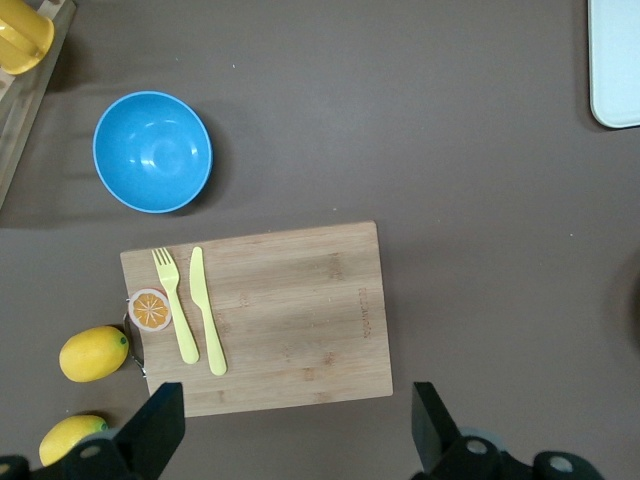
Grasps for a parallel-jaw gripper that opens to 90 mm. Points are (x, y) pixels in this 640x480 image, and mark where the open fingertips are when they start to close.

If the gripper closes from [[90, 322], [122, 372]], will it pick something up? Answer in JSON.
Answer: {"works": true}

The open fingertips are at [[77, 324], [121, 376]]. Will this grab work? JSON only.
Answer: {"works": true}

